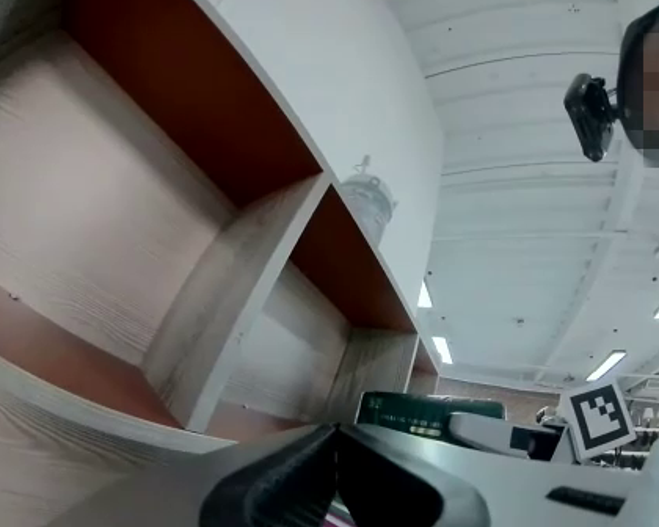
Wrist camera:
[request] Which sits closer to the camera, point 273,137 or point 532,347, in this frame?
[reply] point 273,137
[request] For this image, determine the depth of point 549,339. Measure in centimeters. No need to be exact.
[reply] 274cm
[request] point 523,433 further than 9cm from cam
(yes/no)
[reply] yes
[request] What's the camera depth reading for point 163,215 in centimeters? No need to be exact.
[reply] 21cm
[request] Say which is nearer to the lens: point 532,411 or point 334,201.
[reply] point 334,201
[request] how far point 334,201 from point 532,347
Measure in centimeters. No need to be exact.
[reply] 470cm
